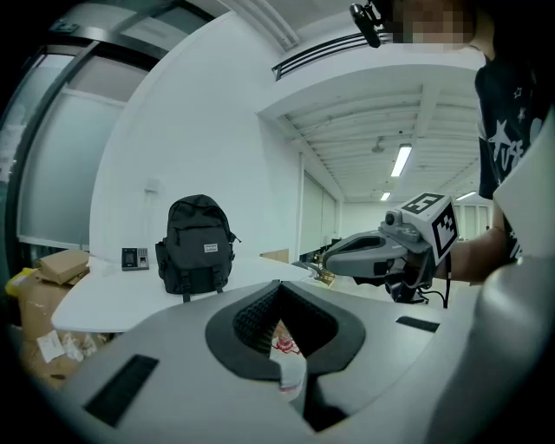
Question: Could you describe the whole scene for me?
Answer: A wide, fisheye view shows a bright indoor space with white walls, a white table and a dark backpack standing on it. On the right, a person with a blurred face is by a handheld gripper device carrying black-and-white square markers. Cardboard boxes sit on the left near a large window, and the camera's own gripper fills the foreground.

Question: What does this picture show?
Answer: It shows a gripper's view of a dark backpack on a white table, with a person and another marker-covered gripper off to the right.

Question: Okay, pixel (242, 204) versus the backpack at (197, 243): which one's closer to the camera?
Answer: The backpack at (197, 243)

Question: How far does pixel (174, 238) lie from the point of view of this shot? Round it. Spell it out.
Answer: Thirty-nine centimetres

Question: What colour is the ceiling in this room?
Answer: The ceiling is white.

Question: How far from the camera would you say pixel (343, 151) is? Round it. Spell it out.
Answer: Two hundred thirty-four centimetres

